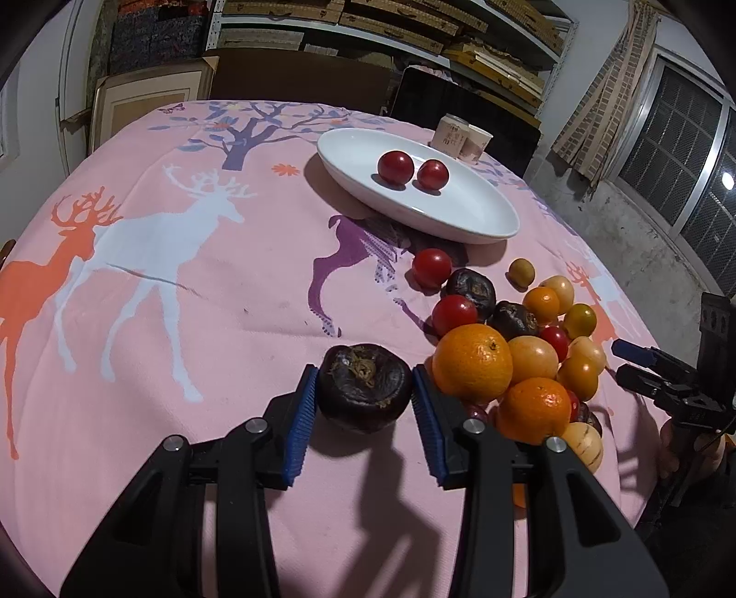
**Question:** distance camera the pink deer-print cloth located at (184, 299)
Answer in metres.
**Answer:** Approx. 0.14m.

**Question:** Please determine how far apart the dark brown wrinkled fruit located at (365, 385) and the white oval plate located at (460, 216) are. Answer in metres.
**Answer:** Approx. 0.26m.

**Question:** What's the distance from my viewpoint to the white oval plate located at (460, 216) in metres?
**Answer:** Approx. 0.31m.

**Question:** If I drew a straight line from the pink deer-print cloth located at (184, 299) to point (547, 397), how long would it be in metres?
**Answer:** Approx. 0.21m.

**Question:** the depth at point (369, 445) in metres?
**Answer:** Approx. 0.12m.

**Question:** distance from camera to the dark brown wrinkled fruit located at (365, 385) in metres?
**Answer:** Approx. 0.11m.

